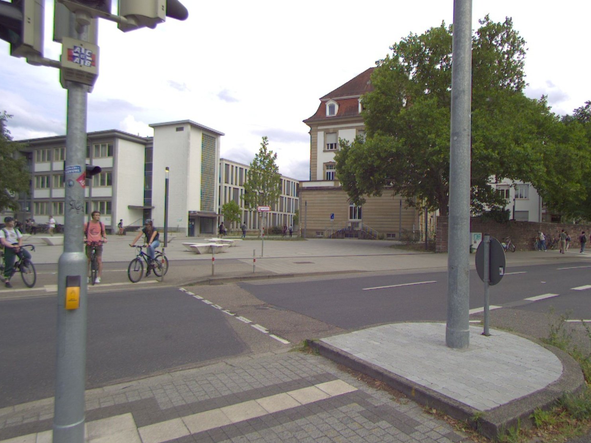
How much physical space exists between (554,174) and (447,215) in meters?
22.7

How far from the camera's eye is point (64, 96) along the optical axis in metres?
2.45

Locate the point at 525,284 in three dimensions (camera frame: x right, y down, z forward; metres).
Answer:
(6.29, 1.65, 10.35)

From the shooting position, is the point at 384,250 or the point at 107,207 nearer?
the point at 384,250

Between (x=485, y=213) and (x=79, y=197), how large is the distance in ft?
96.1

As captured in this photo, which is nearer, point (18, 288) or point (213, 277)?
point (18, 288)

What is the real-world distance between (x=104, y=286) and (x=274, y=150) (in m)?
28.2

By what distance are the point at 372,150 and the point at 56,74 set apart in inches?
935

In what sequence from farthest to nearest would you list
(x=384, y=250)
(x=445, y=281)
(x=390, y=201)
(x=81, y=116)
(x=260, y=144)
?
(x=390, y=201) → (x=260, y=144) → (x=384, y=250) → (x=445, y=281) → (x=81, y=116)

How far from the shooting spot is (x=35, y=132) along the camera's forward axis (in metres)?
49.8

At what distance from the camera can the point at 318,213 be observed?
4770 centimetres

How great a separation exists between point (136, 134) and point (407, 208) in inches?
1291

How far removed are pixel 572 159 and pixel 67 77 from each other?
26.5 metres

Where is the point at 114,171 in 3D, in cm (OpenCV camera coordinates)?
(-2043, -545, 4515)

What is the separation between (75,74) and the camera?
2405 mm

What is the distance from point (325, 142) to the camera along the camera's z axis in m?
56.4

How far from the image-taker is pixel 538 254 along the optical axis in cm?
2254

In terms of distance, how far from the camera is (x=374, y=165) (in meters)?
26.6

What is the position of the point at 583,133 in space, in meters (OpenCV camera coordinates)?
(18.22, -5.33, 23.79)

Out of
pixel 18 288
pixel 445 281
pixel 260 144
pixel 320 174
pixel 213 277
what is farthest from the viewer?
pixel 320 174

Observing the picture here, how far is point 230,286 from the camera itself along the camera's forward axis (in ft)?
32.1

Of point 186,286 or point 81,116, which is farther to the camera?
point 186,286

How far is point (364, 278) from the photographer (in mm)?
11544
